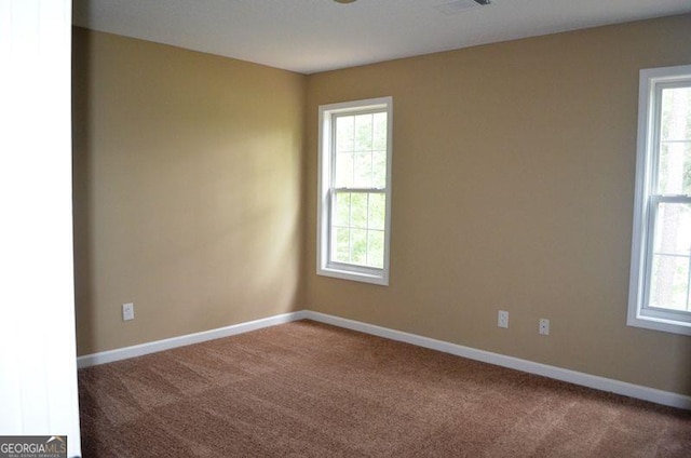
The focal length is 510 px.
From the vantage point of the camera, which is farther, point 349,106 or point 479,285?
point 349,106

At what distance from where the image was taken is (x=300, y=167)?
5.24m

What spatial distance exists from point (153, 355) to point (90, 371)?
50cm

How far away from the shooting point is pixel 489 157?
397cm

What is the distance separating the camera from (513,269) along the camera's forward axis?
12.7ft

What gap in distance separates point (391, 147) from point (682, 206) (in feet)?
7.40

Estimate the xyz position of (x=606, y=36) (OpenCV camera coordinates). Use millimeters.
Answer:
(1726, -1276, 3393)

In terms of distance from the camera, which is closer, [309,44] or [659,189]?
[659,189]

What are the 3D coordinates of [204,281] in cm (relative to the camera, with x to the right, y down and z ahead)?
(-123, 46, 447)

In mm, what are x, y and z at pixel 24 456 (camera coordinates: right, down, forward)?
(-431, 305, 687)

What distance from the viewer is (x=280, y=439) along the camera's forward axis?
2748 millimetres

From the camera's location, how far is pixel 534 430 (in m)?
2.88

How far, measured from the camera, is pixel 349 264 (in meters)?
5.05

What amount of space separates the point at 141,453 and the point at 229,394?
81cm

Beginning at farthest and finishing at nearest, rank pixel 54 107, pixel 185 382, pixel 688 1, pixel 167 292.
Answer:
pixel 167 292 > pixel 185 382 > pixel 688 1 > pixel 54 107

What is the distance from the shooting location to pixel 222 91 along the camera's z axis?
14.8 ft

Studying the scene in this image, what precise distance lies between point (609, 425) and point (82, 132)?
12.9ft

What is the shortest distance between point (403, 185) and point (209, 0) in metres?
2.20

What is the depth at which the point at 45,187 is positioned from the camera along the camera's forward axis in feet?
2.14

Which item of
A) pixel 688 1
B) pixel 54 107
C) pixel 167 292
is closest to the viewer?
pixel 54 107

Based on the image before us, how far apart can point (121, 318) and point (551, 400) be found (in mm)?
3157

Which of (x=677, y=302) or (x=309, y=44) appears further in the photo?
(x=309, y=44)

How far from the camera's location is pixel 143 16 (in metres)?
3.40
